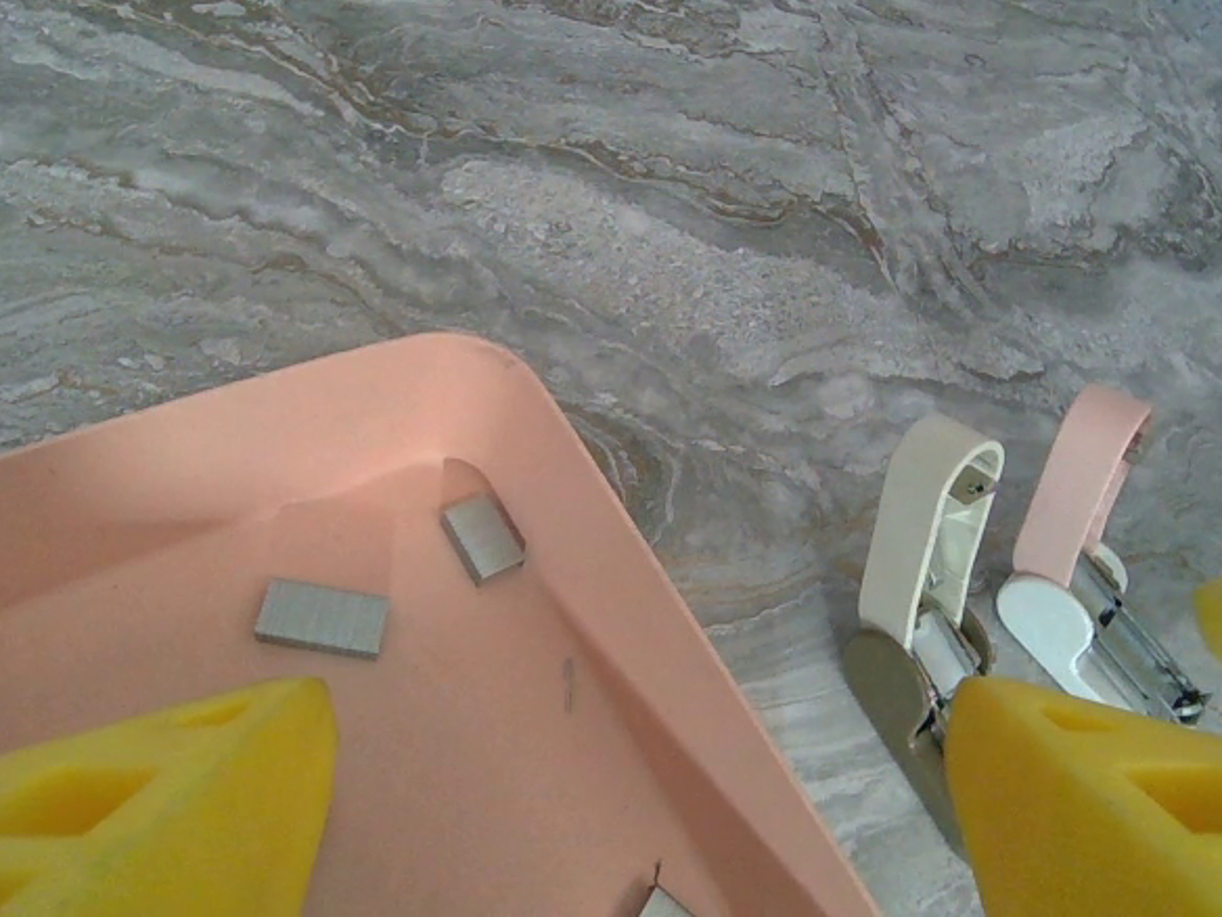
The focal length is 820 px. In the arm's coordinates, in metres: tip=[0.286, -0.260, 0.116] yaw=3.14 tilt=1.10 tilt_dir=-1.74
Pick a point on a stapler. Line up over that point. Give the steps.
Stapler: at (919, 643)
Spot straight below the gripper: (498, 848)
Gap right in the image ≈ 0.097 m
Gap up in the image ≈ 0.047 m
Image right, in the arm's axes = (cos(yaw), sin(yaw)) = (cos(3.14), sin(3.14)) = (-1.000, 0.002)
Image up, in the arm's axes = (-sin(yaw), cos(yaw)) = (-0.002, -1.000)
Move = gap right · image right + gap up · image up = 0.097 · (-1.000, 0.002) + 0.047 · (-0.002, -1.000) = (-0.097, -0.047) m
Goal = tip + move = (0.286, -0.260) + (-0.097, -0.047) = (0.189, -0.307) m
Distance to move = √((-0.097)² + (-0.047)²) = 0.108 m
Lined up before moving (within 0.02 m)? 0.108 ≥ 0.02, so no
